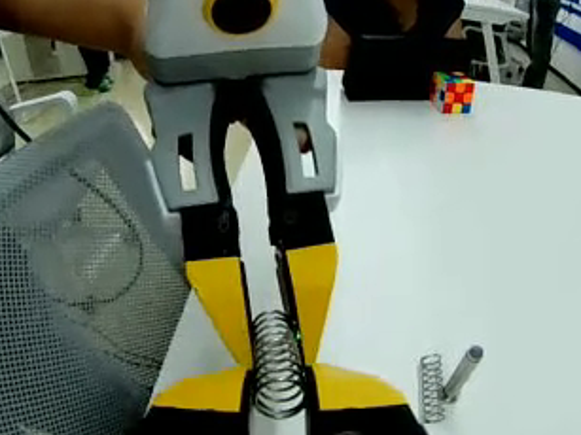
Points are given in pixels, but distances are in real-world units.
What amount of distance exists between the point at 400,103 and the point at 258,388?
2.021ft

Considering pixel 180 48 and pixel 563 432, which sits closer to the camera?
pixel 180 48

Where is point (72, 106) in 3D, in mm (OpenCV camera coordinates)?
(-775, -380, 1231)

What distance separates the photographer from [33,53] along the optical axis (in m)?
3.015

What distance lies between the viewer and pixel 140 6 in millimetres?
217

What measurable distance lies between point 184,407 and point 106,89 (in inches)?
132.50

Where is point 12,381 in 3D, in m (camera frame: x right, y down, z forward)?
(-0.183, 0.115, 0.203)

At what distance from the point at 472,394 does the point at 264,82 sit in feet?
0.823

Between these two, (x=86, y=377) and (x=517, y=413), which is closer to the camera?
(x=517, y=413)

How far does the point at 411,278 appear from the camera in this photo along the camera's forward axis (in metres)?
0.341

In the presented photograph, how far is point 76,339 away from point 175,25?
0.788 ft

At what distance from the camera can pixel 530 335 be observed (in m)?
0.281

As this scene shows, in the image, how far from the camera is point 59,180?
268 millimetres

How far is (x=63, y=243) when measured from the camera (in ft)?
0.878

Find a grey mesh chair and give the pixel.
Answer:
(8, 316)

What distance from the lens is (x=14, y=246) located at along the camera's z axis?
0.230 meters

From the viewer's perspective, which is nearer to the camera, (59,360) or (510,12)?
(59,360)

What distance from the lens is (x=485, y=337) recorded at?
28.6cm
